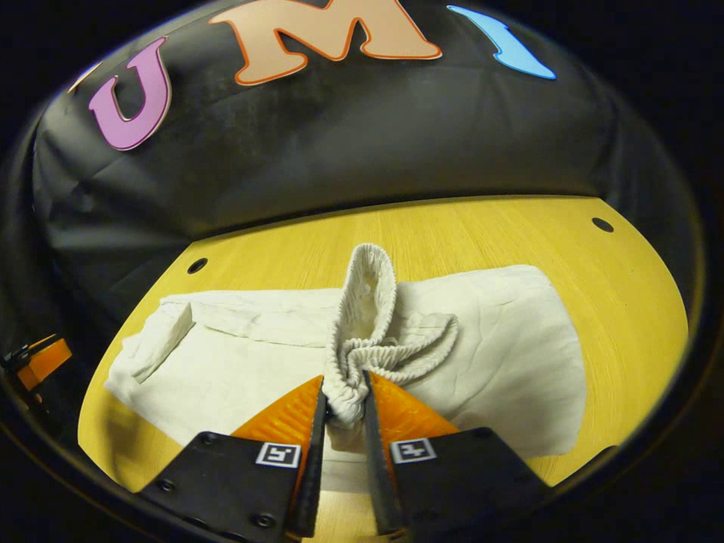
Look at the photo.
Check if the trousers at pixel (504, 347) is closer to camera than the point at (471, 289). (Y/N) Y
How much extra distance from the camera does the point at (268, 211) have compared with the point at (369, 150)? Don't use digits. Eleven centimetres
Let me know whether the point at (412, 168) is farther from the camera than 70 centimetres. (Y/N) N
